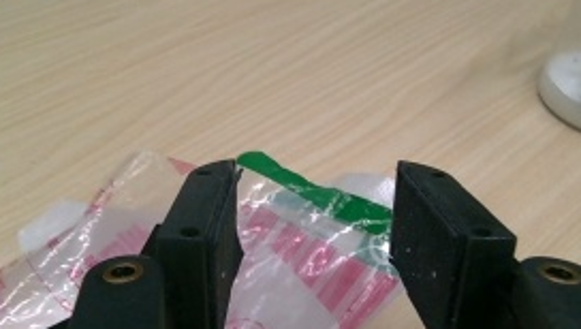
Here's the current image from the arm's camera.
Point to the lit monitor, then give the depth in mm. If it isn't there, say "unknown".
unknown
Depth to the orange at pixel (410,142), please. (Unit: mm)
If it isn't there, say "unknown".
unknown
